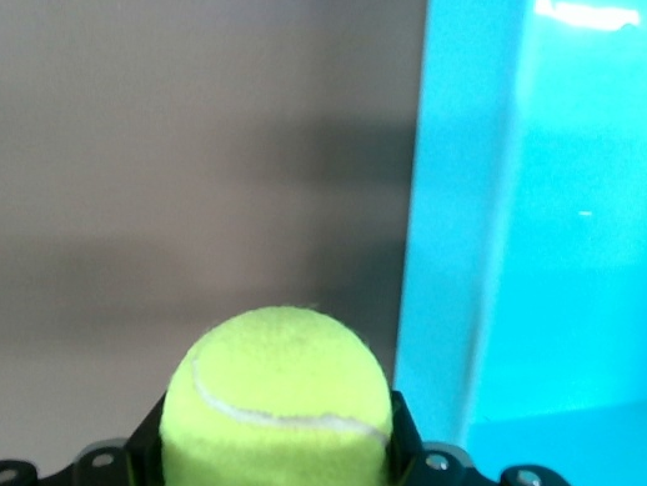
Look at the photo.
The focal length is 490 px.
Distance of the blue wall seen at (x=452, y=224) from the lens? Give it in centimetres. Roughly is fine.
Maybe 21 centimetres.
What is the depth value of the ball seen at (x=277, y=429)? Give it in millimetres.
Close to 122 millimetres.
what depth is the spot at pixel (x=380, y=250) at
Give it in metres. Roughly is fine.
The depth is 0.25 metres.
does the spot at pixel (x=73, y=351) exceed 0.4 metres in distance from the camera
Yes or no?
no
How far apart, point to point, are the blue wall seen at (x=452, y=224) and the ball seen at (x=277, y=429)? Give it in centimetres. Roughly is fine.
Looks like 12 centimetres.
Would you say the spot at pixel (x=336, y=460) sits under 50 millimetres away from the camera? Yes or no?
no
